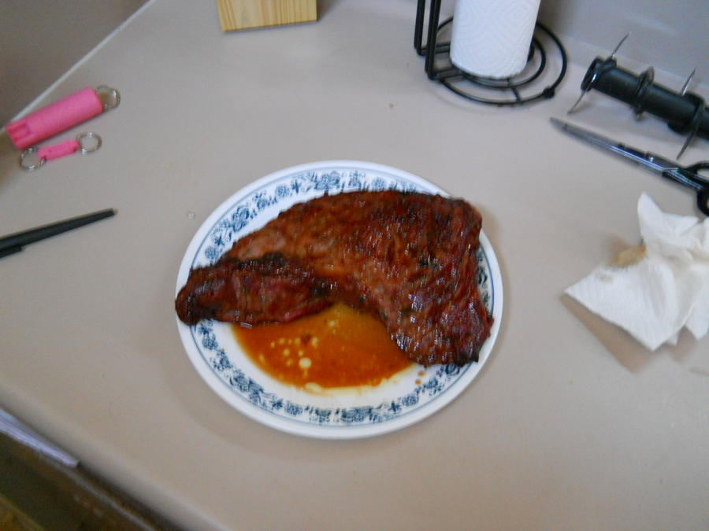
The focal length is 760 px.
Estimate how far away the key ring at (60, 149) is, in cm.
71.0
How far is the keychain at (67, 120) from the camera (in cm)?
72.3
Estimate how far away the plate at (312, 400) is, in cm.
61.5
